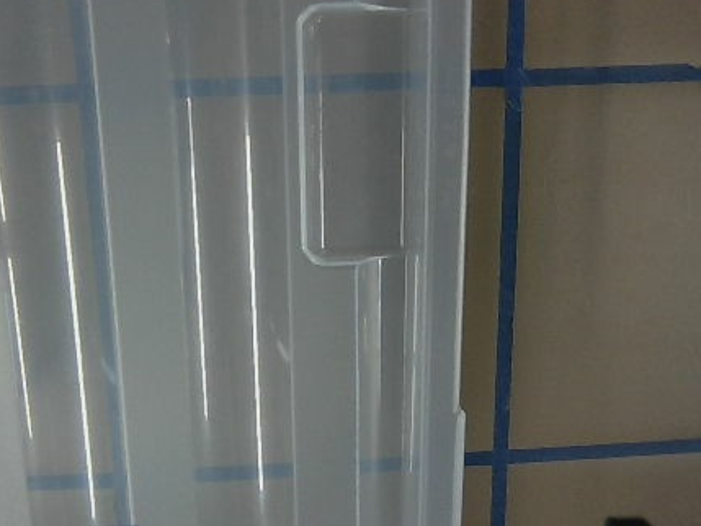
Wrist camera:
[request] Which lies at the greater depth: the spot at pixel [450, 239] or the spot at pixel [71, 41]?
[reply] spot at pixel [71, 41]
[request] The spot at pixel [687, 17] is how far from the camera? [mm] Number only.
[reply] 437
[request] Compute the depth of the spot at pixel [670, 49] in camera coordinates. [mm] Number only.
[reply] 441
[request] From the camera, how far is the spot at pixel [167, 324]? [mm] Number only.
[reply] 449
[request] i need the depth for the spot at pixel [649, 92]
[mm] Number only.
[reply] 446
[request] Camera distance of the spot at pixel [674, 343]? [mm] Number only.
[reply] 486
